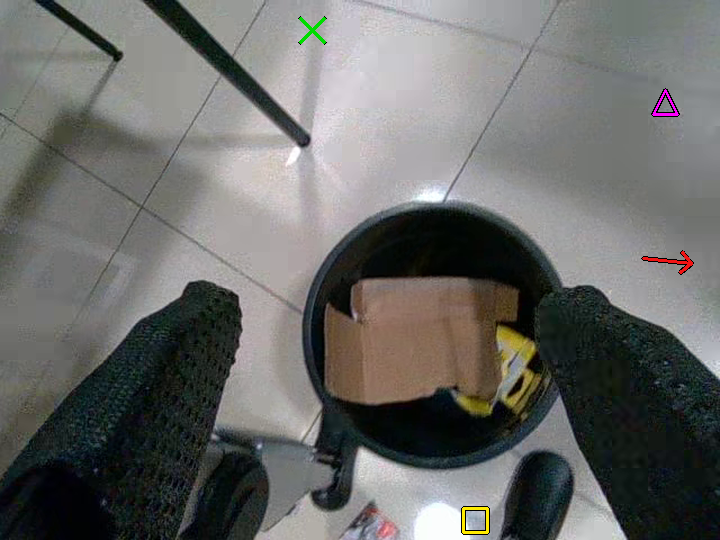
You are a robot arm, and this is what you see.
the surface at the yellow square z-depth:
60 cm
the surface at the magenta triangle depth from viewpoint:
65 cm
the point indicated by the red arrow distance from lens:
59 cm
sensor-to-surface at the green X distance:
88 cm
